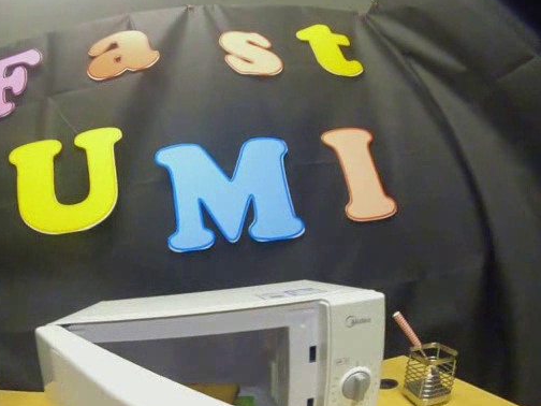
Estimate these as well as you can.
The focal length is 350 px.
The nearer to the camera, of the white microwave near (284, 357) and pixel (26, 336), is the white microwave near (284, 357).
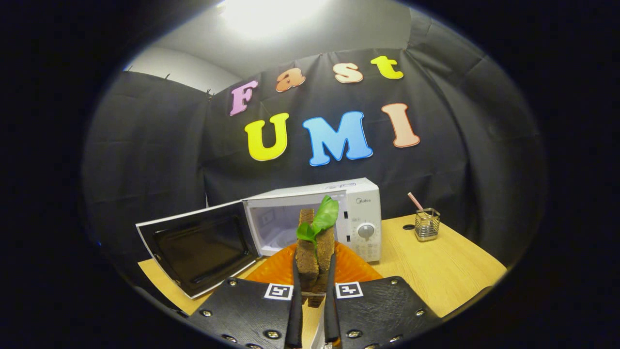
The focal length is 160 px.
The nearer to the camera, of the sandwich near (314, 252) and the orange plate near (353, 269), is the orange plate.
